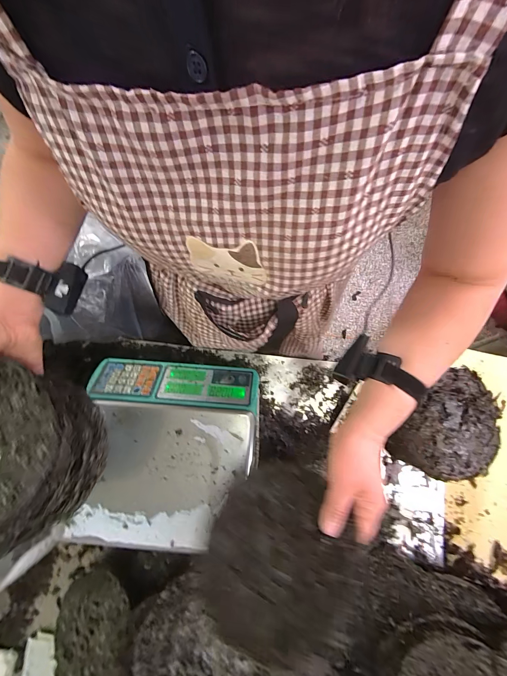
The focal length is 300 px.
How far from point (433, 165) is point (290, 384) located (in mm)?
574

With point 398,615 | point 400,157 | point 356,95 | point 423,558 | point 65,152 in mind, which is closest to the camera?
point 356,95

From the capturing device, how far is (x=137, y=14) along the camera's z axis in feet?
0.473

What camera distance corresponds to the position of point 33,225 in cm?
37.2

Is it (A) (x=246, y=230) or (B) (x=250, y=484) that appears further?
(B) (x=250, y=484)

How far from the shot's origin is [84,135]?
0.179 m

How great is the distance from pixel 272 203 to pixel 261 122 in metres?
0.046

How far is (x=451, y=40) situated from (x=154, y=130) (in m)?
0.150

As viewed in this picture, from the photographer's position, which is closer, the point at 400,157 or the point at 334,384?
the point at 400,157

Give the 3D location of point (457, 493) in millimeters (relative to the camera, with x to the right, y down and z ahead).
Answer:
(447, 340, 649)

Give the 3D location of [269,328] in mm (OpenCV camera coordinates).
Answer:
(22, -14, 406)

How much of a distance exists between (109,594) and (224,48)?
78.9cm

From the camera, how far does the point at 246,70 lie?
148mm

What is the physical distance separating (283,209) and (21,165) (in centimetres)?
34.8

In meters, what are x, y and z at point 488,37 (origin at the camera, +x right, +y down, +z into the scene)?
(0.101, -0.130, 0.128)

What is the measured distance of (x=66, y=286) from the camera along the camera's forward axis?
1.290ft

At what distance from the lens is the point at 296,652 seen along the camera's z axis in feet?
0.940

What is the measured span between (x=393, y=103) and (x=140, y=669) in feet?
2.200

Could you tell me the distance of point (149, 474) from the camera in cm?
50.5

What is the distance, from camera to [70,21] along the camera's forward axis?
15.2 cm

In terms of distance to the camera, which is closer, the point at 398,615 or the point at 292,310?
the point at 292,310

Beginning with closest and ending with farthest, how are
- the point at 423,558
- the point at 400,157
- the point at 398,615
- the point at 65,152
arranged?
the point at 400,157
the point at 65,152
the point at 398,615
the point at 423,558

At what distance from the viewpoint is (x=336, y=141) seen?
0.166 m
